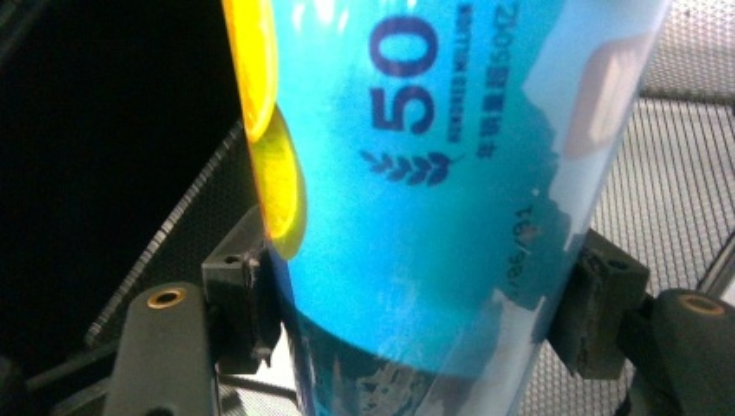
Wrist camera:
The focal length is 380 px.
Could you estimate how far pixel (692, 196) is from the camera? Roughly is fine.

about 19 cm

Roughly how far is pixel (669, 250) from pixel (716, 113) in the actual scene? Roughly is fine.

about 8 cm

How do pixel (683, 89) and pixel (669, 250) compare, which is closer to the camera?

pixel (669, 250)

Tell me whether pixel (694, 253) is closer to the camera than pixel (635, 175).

yes

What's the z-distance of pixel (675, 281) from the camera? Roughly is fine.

about 17 cm

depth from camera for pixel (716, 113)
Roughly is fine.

about 20 cm

